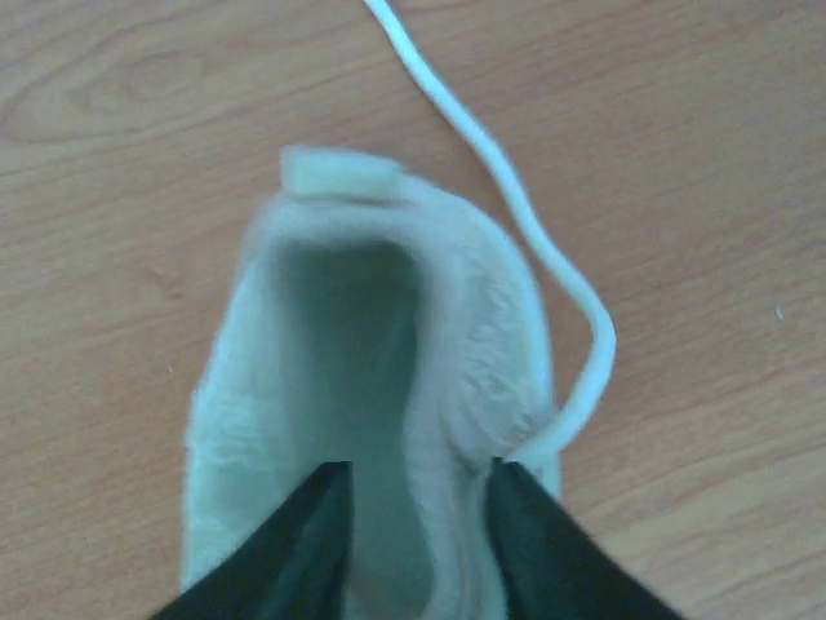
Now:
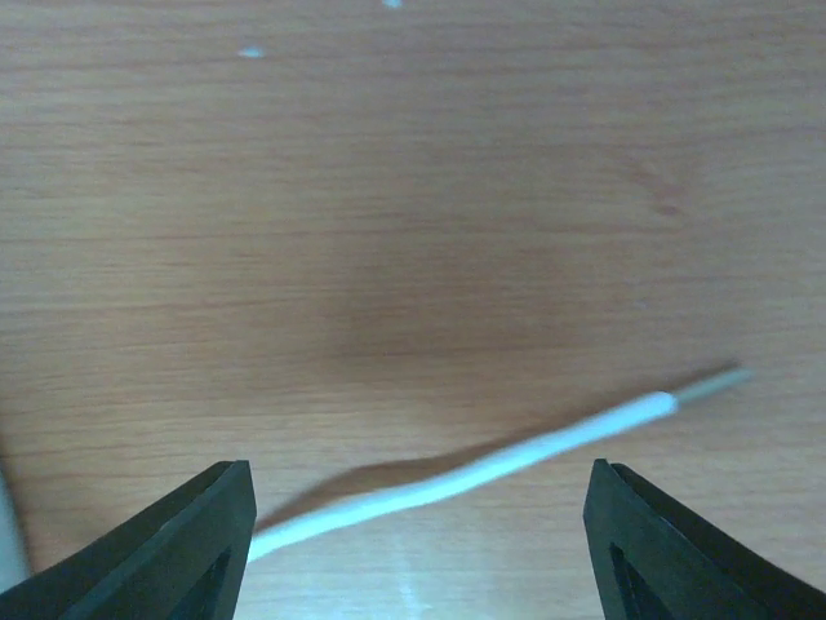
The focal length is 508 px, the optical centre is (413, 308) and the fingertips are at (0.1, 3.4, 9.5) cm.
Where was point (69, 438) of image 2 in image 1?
out of view
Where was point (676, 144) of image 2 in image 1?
[173, 250]
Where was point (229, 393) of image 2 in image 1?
out of view
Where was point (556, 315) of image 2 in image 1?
[112, 393]
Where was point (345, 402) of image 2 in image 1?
out of view
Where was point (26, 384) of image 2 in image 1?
out of view
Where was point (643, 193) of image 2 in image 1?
[157, 289]
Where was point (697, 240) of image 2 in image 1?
[201, 312]
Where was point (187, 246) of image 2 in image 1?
out of view
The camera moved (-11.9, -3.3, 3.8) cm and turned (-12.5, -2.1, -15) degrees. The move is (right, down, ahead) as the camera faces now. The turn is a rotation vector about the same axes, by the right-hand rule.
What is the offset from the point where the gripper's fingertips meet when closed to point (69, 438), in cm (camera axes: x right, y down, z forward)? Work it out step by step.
Match in image 1: out of view, so can't triangulate
Estimated depth ~ 12.9 cm
Right of the camera ~ -8.9 cm
Down from the camera ~ 3.3 cm
Offset = (right, down, depth) - fingertips = (-8.9, 3.3, 12.9) - (0.1, 3.4, 9.5) = (-9.0, -0.1, 3.4) cm
Would the fingertips close on that exact spot? no
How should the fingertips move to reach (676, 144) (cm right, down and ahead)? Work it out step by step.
Match in image 1: (173, 250)
Lens distortion: small
Corrected for the turn = (173, 250) rotated by (12.5, 2.1, 15) degrees = (220, 74)
Parallax in x = 220 - 676 = -456 px
Pixels from centre = 220 - 413 = -193 px
Depth = (focal length * move right - pixels from centre * move ahead) / parallax = (508 * (-11.9) - (-193) * 3.8) / (-456) = (-6045.2 - (-733.4)) / (-456) = -5311.8 / (-456) = 11.6 cm
Right of the camera = (x - centre x) * depth / focal length = (676 - 413) * 11.6 / 508 = 6.0 cm
Down from the camera = (y - centre y) * depth / focal length = (144 - 308) * 11.6 / 508 = -3.7 cm
Offset = (right, down, depth) - fingertips = (6.0, -3.7, 11.6) - (0.1, 3.4, 9.5) = (5.9, -7.1, 2.1) cm
Would the fingertips close on that exact spot? no
